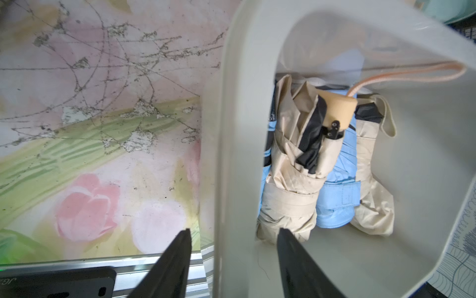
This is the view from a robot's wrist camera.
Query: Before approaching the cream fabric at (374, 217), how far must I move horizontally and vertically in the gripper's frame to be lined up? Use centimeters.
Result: 19.3 cm right, then 10.0 cm down
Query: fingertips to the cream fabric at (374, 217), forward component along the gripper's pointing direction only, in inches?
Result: roughly 4.0 in
